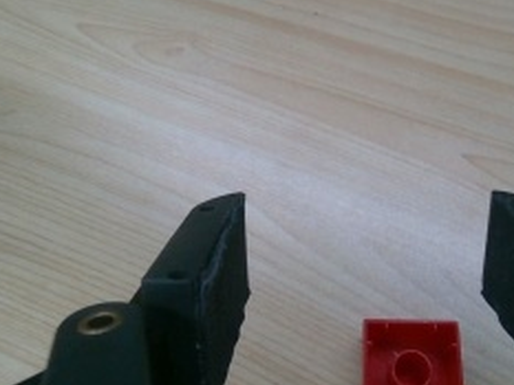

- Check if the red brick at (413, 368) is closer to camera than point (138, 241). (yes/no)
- Yes.
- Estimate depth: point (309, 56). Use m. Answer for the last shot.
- 0.242 m.
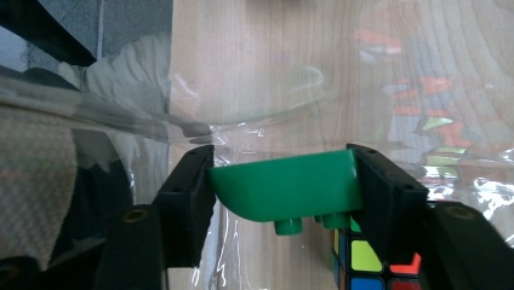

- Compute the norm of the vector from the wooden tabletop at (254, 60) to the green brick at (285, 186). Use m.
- 0.149 m.
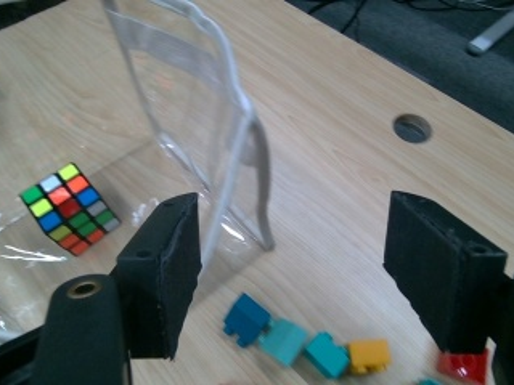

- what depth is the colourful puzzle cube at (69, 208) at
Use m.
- 0.313 m.
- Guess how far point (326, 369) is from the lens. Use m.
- 0.273 m.
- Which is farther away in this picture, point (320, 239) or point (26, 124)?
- Point (26, 124).
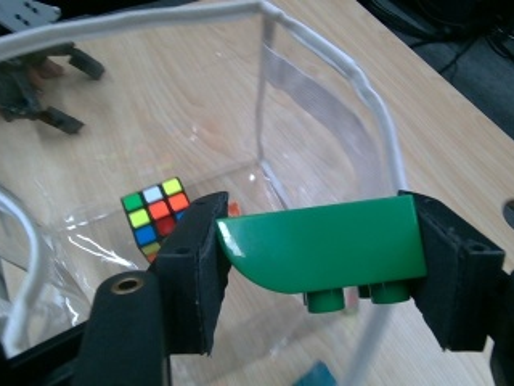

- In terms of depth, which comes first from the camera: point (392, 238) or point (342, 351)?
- Point (392, 238).
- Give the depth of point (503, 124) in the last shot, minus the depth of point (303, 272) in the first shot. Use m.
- 1.126 m.
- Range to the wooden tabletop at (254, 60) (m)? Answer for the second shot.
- 0.208 m.
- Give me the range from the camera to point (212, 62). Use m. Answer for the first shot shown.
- 0.249 m.
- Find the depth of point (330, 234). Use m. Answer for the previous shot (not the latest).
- 0.362 m.
